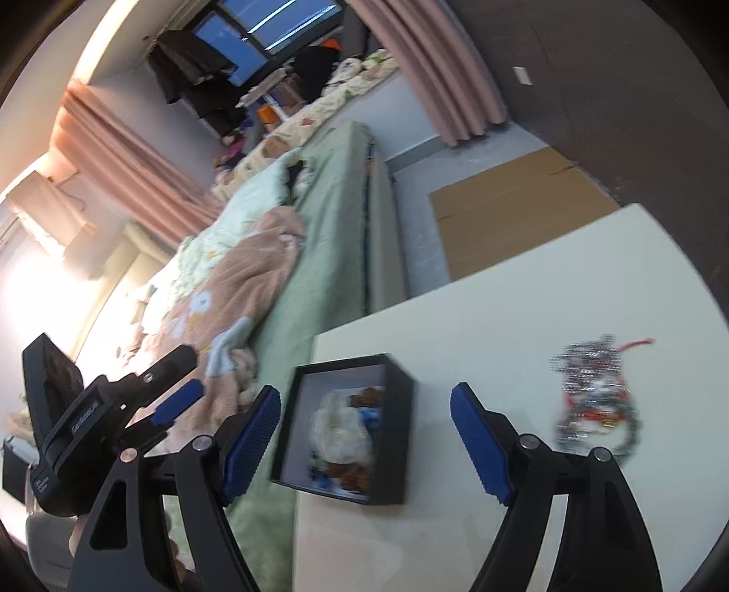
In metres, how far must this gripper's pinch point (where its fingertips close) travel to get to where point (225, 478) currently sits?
0.079

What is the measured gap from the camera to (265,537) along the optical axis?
23.1 centimetres

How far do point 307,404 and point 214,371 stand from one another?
0.207m

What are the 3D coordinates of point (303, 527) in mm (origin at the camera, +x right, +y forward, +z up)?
(-62, 217, -218)

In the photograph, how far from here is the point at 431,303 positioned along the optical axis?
295 millimetres

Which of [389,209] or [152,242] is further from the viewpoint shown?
[152,242]

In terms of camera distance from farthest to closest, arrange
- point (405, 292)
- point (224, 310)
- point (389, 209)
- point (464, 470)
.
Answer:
1. point (389, 209)
2. point (405, 292)
3. point (224, 310)
4. point (464, 470)

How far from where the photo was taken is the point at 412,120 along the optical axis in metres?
1.345

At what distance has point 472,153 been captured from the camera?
4.111 ft

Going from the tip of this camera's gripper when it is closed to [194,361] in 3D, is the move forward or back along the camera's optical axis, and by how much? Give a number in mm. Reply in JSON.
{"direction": "forward", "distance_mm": 26}

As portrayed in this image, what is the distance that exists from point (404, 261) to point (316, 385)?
34.53 inches

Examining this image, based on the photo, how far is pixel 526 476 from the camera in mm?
57

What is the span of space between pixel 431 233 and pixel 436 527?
41.75 inches

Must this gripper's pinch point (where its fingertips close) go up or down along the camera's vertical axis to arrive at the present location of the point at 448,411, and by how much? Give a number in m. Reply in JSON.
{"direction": "down", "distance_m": 0.048}

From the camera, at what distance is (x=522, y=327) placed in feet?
0.716

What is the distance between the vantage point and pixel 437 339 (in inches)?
10.49

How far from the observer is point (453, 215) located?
3.508ft

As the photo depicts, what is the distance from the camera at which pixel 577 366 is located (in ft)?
0.553

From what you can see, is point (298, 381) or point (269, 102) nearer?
point (298, 381)

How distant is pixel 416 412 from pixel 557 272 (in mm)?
189

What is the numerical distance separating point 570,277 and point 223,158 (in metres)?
2.563

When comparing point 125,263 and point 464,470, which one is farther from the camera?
point 125,263

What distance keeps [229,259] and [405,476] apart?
0.553 metres

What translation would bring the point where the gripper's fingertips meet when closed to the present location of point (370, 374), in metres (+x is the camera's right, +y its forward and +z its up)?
(0.004, 0.115, -0.019)

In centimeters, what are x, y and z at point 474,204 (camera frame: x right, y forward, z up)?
(45.1, 103.1, 44.1)

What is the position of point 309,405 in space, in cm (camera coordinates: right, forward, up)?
(-5.5, 26.6, -9.4)

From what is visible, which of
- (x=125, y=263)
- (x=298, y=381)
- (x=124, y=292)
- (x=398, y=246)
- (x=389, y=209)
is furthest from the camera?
(x=125, y=263)
